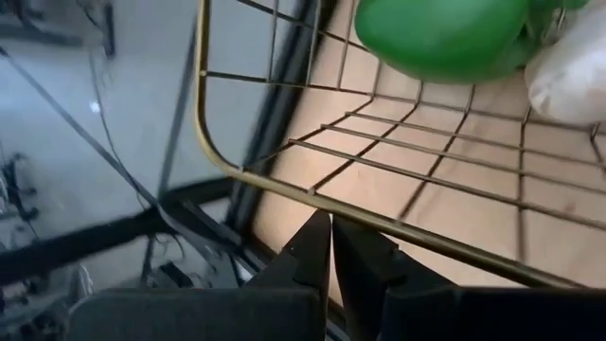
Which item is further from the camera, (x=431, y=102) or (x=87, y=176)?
(x=87, y=176)

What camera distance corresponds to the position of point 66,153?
2.467 metres

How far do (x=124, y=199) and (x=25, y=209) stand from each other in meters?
1.932

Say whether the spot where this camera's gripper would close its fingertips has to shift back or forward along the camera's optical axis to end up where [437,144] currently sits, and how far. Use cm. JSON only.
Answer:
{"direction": "forward", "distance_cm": 7.5}

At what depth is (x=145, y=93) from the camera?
175.4cm

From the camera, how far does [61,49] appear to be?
2.184 meters

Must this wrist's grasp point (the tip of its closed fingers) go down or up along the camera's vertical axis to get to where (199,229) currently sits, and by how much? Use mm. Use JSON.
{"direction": "down", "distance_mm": 29}

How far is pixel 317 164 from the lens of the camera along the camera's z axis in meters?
0.230

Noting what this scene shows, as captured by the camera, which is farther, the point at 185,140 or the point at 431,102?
the point at 185,140

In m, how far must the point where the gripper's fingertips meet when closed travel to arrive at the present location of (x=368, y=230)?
0.026

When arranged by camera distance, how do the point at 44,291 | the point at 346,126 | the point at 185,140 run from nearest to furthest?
the point at 346,126, the point at 185,140, the point at 44,291

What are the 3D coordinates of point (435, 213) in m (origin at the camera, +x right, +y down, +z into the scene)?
(0.081, 0.025, 0.192)

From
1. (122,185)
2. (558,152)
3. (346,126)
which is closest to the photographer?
(558,152)

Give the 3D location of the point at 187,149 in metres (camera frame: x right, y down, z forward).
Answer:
(-0.636, -0.129, 1.643)

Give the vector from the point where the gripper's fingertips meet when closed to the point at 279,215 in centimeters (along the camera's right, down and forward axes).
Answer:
(-3.2, 1.6, 14.9)

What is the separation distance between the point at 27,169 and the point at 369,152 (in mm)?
3932

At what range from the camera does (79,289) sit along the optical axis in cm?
270.4

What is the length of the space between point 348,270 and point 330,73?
0.159 meters

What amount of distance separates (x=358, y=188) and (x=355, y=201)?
0.033ft

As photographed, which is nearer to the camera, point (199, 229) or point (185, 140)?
point (199, 229)

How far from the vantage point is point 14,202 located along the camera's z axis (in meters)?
3.047

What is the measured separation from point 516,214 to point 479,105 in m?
0.064

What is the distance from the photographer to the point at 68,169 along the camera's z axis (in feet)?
8.200

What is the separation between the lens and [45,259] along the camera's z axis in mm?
1211

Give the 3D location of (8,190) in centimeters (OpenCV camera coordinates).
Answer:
(-294.6, 17.5, 301.6)

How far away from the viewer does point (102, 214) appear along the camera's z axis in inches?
91.46

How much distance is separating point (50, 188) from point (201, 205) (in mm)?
3364
